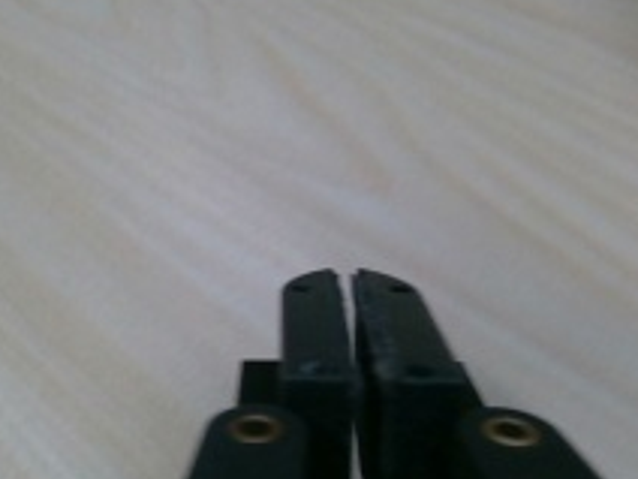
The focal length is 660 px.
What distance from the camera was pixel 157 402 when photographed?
136 mm

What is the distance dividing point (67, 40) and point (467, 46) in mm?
119

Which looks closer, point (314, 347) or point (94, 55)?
point (314, 347)

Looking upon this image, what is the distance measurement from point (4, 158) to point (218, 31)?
73 mm

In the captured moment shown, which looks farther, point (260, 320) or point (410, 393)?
point (260, 320)

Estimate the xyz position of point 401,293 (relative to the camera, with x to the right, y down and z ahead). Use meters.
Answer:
(0.012, 0.008, 0.100)

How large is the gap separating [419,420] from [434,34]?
0.15 m

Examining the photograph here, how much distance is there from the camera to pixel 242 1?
206mm

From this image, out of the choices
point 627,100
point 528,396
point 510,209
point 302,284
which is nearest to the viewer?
point 302,284

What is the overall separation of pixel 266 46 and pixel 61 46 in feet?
0.20

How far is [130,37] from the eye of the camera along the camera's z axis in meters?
0.20

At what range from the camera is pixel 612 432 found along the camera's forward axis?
13.5 centimetres

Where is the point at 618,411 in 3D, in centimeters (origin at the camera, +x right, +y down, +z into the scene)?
(6.2, 3.6, 13.8)

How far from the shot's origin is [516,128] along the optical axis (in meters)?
0.18

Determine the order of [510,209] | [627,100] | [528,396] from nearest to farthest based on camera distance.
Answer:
[528,396]
[510,209]
[627,100]

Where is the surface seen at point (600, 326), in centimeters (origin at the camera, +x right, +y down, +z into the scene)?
(6.2, 2.0, 14.8)

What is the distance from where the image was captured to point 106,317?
0.15 metres

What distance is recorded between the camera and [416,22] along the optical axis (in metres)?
0.20

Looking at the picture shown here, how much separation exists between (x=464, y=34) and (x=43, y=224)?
0.13 m

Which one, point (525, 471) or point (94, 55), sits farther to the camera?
point (94, 55)

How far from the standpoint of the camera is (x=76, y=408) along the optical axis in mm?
135

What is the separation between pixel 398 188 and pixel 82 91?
9.3 cm

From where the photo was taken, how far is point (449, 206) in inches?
6.51
